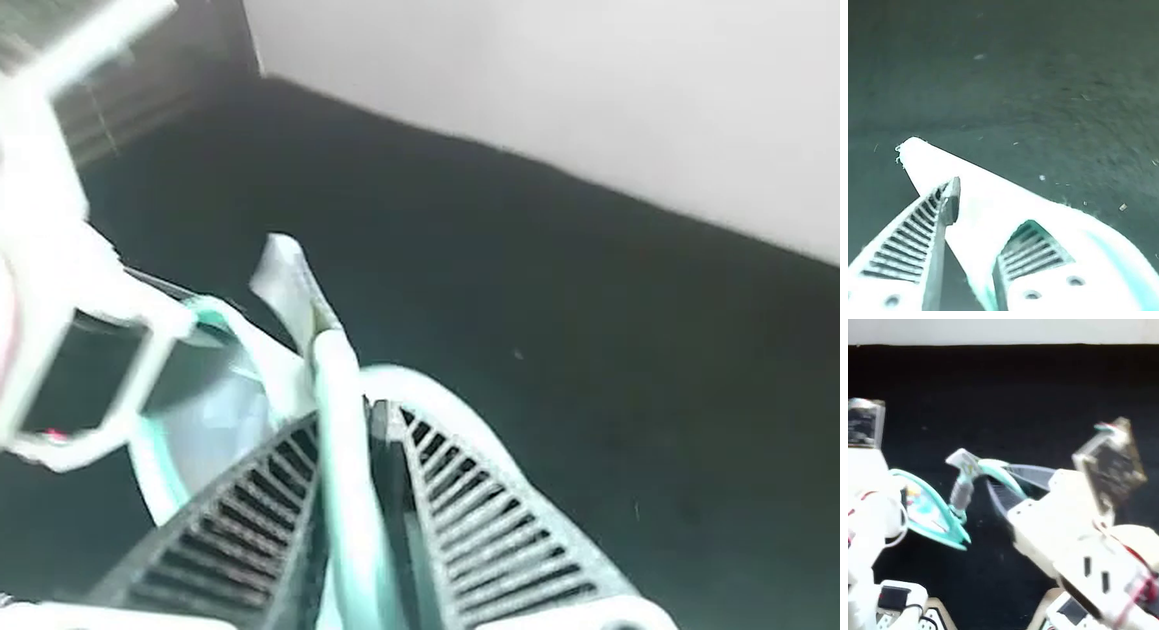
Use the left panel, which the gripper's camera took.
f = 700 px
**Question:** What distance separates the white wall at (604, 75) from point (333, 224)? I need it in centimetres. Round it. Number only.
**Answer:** 28

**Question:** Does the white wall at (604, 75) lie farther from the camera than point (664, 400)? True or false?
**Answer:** true

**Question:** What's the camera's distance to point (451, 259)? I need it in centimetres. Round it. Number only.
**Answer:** 61

